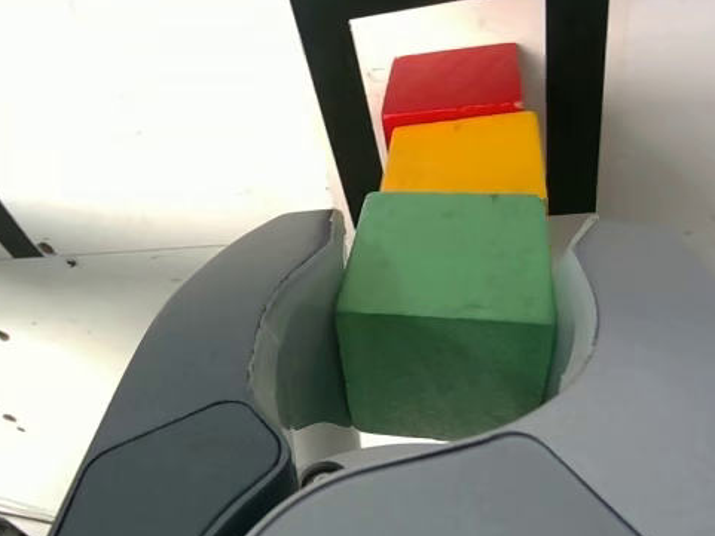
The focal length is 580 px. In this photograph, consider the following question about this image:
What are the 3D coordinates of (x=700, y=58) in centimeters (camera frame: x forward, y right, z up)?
(18.2, 10.7, 6.5)

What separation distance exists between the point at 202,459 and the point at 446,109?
4.98 inches

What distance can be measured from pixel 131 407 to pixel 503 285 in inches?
2.50

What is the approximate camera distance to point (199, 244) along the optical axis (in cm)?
27.3

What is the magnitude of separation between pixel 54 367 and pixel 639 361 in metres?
0.386

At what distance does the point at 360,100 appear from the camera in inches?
8.24

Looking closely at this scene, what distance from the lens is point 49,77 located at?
8.77 inches

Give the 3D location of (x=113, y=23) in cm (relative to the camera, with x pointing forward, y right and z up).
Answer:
(20.3, -8.7, 8.7)

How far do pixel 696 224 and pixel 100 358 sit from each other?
1.072ft

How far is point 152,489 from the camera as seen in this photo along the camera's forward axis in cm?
6.6

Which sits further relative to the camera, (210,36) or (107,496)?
(210,36)

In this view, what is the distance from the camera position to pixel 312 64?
0.666 ft

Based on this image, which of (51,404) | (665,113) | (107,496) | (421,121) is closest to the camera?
(107,496)

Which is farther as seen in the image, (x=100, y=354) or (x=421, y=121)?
(x=100, y=354)

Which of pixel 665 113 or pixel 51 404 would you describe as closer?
pixel 665 113

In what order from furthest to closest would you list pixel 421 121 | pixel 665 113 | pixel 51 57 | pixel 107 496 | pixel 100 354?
pixel 100 354
pixel 51 57
pixel 665 113
pixel 421 121
pixel 107 496

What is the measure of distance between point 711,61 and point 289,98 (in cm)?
13.9

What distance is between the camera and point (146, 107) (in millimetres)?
225

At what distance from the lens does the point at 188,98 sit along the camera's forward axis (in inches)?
8.64

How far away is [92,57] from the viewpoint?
0.701ft

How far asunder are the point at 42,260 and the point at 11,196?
0.042 m

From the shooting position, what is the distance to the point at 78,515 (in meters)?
0.064

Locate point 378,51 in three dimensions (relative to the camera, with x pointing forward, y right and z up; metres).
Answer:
(0.196, 0.007, 0.073)
